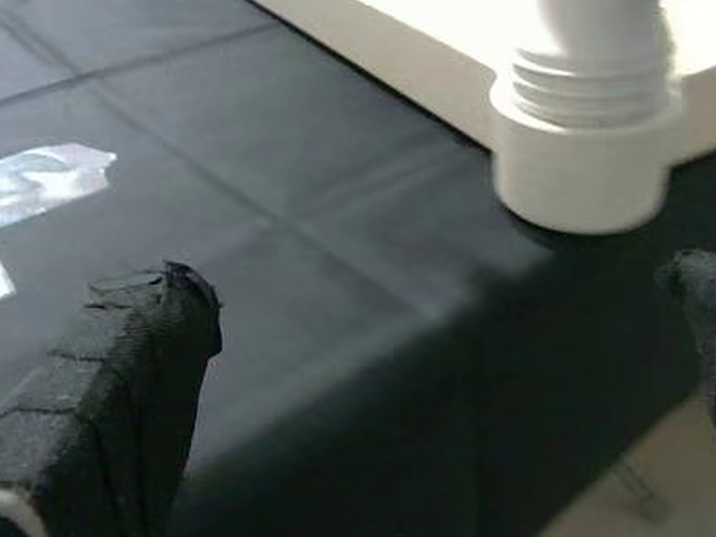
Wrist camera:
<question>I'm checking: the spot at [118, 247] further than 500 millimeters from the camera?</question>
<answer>No</answer>
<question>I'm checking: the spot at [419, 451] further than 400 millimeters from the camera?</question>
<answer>No</answer>
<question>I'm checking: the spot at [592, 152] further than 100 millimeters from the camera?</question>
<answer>Yes</answer>
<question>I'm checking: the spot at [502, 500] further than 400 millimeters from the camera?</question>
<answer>No</answer>
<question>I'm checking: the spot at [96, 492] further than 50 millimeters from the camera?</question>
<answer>Yes</answer>
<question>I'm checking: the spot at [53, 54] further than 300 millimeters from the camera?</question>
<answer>Yes</answer>
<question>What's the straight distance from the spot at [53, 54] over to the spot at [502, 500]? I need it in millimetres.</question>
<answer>347 millimeters</answer>
